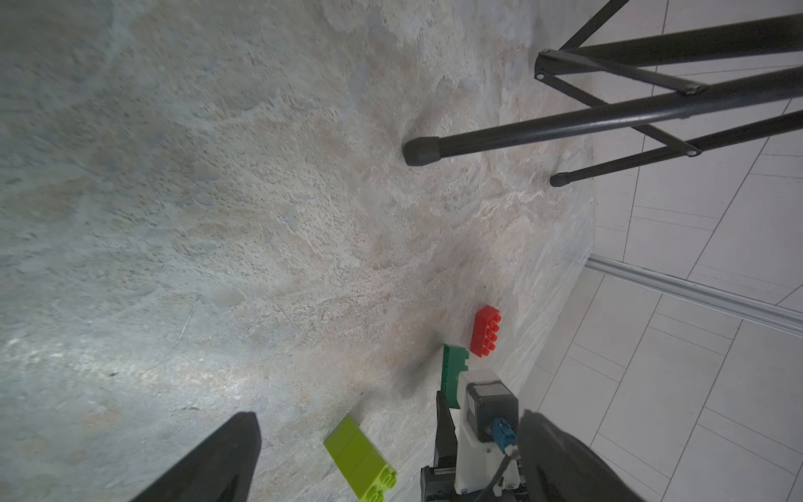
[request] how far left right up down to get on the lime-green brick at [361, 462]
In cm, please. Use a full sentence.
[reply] In the plane at right angles to the fingers, the tool must move to align with the lime-green brick at [361, 462] by 2.4 cm to the left and 15.3 cm down.
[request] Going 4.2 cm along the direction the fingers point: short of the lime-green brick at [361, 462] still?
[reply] yes
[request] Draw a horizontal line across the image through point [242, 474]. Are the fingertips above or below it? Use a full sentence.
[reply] The fingertips appear above point [242, 474] in the image.
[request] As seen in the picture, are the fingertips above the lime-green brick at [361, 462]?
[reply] Yes.
